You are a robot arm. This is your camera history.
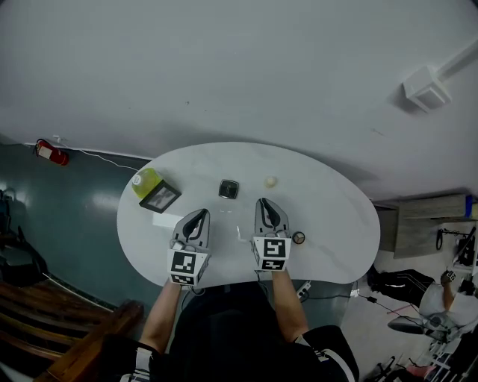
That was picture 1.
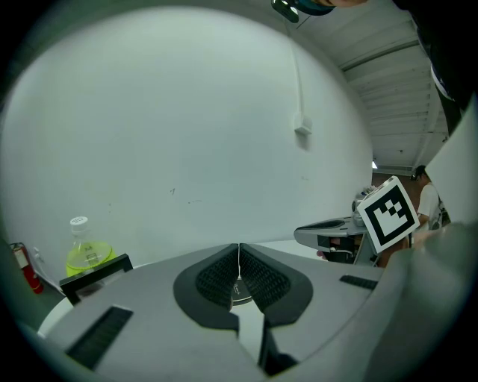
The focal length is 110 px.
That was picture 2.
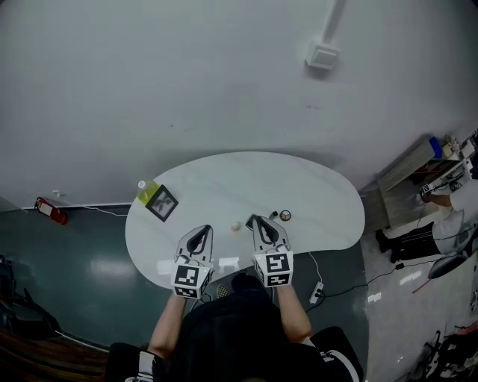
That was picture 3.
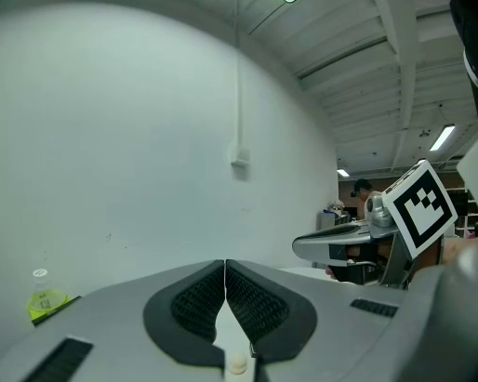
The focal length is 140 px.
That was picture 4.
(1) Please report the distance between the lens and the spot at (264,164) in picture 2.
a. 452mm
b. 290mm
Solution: a
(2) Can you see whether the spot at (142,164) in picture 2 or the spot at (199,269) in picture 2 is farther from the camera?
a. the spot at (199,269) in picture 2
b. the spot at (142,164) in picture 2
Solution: b
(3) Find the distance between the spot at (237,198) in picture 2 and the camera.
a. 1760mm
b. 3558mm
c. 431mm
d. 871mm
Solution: c
